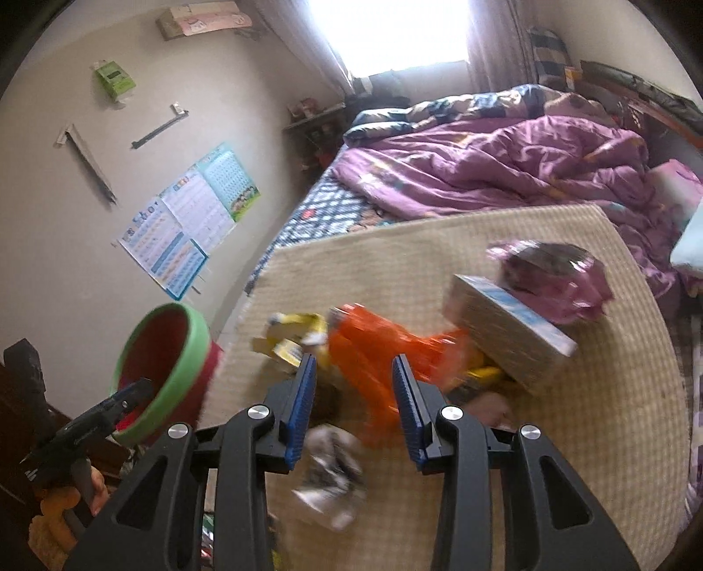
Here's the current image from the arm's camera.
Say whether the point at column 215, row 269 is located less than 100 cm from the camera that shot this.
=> no
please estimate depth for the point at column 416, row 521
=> 14.6 cm
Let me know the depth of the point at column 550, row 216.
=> 28.1 cm
